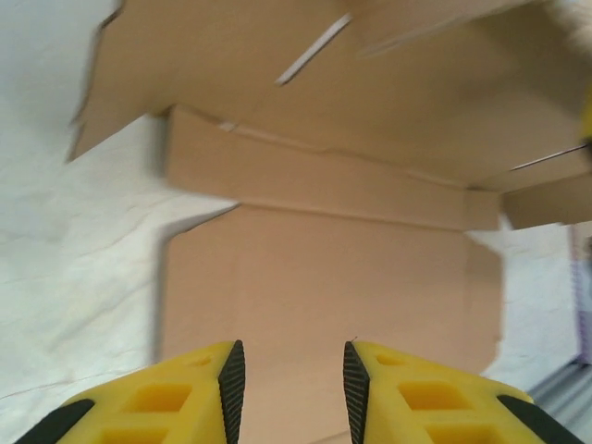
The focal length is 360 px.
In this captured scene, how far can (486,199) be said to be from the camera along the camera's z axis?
41.0 cm

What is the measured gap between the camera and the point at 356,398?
0.261 ft

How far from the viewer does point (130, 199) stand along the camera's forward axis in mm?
192

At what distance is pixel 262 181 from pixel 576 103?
0.674 feet

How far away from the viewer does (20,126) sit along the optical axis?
0.166 m

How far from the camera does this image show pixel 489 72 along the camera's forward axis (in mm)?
195

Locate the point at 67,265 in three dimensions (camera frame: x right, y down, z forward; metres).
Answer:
(-0.107, 0.021, 0.173)

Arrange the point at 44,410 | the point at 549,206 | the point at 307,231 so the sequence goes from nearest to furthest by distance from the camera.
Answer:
the point at 44,410 < the point at 307,231 < the point at 549,206

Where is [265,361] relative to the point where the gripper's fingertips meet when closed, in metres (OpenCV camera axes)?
(-0.017, 0.053, 0.139)

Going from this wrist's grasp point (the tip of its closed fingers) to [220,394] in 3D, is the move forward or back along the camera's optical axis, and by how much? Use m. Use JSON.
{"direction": "back", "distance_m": 0.025}

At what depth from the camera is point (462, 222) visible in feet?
1.250

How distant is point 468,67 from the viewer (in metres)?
0.190

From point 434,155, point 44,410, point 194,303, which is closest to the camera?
point 44,410

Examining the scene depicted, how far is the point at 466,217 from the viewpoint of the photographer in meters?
0.385

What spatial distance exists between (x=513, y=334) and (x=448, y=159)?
0.262 m

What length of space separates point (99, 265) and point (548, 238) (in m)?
0.578

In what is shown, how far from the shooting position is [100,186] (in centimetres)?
18.4

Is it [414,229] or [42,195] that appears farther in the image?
[414,229]

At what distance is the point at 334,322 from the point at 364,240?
0.228 feet

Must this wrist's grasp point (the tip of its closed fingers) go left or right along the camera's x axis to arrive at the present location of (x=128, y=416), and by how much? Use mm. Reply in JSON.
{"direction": "left", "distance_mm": 27}

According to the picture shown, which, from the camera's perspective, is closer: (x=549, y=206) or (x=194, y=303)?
(x=194, y=303)

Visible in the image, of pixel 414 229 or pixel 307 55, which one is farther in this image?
pixel 414 229

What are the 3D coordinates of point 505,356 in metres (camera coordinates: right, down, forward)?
(0.250, 0.155, 0.419)

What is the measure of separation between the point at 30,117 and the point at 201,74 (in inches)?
3.24

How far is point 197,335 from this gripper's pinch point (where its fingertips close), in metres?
0.129

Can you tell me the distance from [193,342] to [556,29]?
0.239 meters

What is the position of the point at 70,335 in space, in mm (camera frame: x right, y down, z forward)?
(-105, 54, 172)
